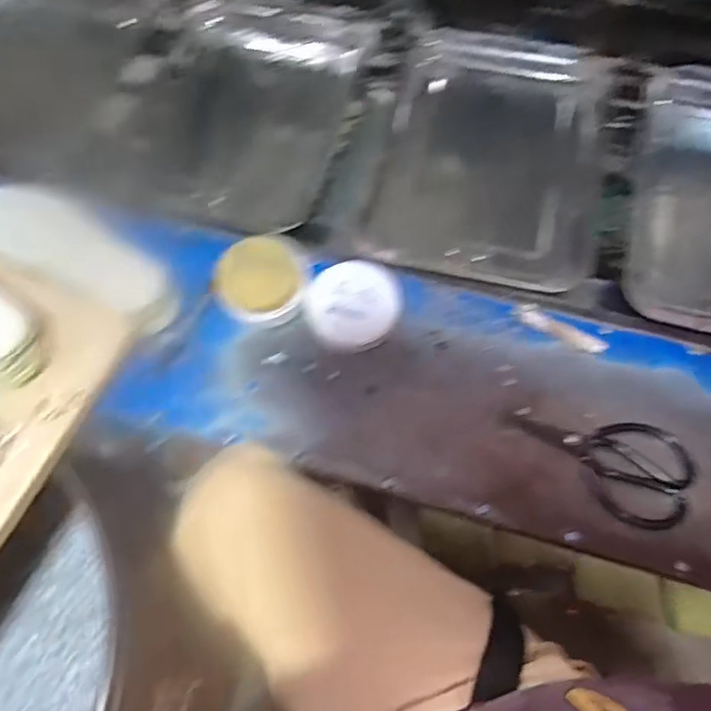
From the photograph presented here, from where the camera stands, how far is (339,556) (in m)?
0.51

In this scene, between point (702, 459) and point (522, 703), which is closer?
point (522, 703)

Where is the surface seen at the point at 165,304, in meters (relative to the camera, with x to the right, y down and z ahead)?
(-0.212, -0.057, 0.639)

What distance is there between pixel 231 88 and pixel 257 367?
0.45 metres

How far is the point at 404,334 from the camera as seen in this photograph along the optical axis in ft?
2.12

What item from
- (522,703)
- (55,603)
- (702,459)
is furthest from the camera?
(55,603)

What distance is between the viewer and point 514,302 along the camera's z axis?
0.64m

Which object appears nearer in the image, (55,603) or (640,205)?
(640,205)

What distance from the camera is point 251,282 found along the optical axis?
64.7 cm

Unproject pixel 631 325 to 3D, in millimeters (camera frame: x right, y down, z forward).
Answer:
(312, -34, 647)

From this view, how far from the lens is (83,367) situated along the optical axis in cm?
60.8

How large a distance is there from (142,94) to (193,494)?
606 mm

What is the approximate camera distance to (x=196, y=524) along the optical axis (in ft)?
1.75

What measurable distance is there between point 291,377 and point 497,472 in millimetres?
242

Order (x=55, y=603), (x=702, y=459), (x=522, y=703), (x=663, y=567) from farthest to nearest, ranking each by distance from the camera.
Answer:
(x=55, y=603) > (x=702, y=459) > (x=663, y=567) > (x=522, y=703)

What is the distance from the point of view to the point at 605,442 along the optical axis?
1.900 ft

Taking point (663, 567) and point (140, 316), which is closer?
point (663, 567)

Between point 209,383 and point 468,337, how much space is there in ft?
0.96

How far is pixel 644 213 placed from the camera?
654 millimetres

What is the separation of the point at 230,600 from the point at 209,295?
1.051 ft

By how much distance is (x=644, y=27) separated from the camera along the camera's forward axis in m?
1.05

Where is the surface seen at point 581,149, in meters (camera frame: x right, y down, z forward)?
(0.306, -0.278, 0.776)

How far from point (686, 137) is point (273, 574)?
779 mm
